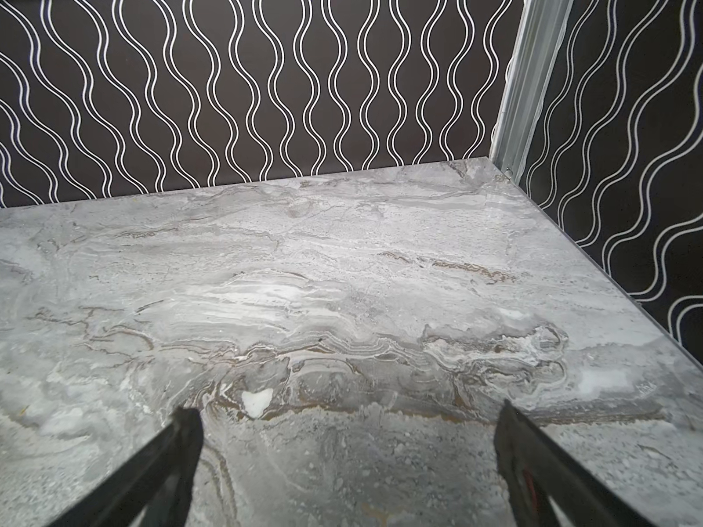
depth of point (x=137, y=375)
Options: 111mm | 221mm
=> 221mm
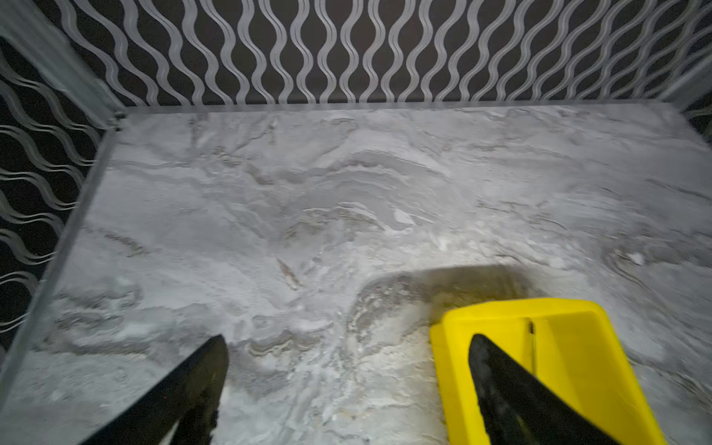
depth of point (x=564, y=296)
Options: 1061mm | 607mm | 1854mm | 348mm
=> 348mm
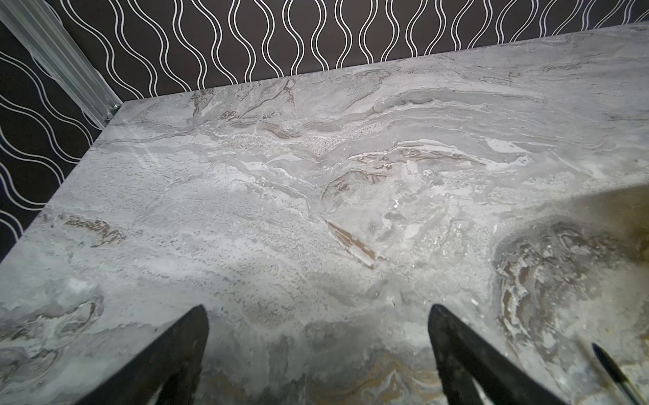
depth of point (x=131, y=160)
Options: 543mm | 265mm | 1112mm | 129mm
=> 265mm
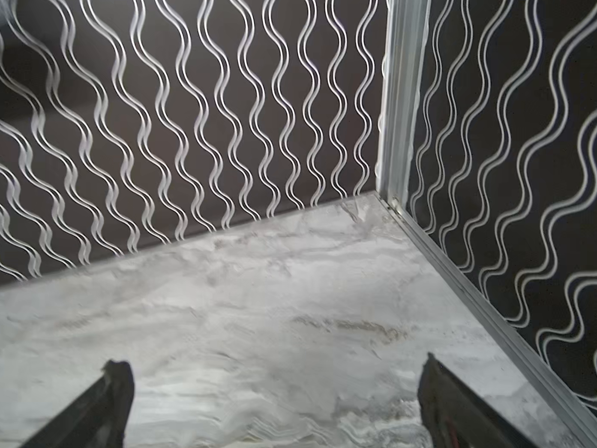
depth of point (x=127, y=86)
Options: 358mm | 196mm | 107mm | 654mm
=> 358mm
